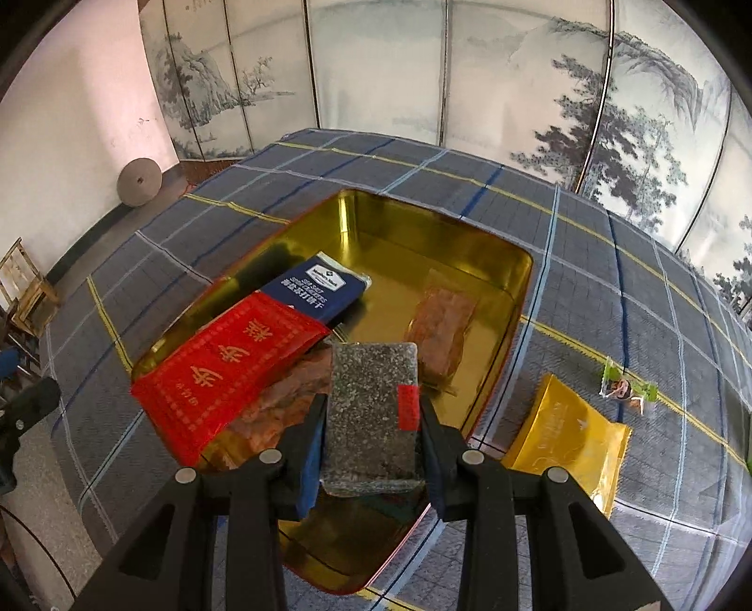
<question>If your gaze crosses the photo side to side and lands on the red packet near (x=226, y=372) later than the gold pouch near (x=564, y=437), which edge is it heading toward, right or left?</question>
<answer>Left.</answer>
<question>Is the claim 'the red packet near (x=226, y=372) is nearer the camera than the navy cracker packet near (x=315, y=289)' true?</question>
<answer>Yes.</answer>
<question>Which direction, right or left as seen by the camera, moves the navy cracker packet near (x=315, y=289) horizontally farther from the orange-brown packet near (x=442, y=329)?</question>
<answer>Left.</answer>
<question>Is the claim 'the navy cracker packet near (x=315, y=289) is nearer the camera than the grey speckled snack block near (x=374, y=400)' true?</question>
<answer>No.</answer>
<question>Working up from the photo's lower edge, would the grey speckled snack block near (x=374, y=400) be met later than the navy cracker packet near (x=315, y=289)?</question>
<answer>No.</answer>
<question>If you counted objects on each side of the photo's vertical midline, which side's count, right or left, would leave out the red packet near (x=226, y=372)?</question>
<answer>Right.</answer>
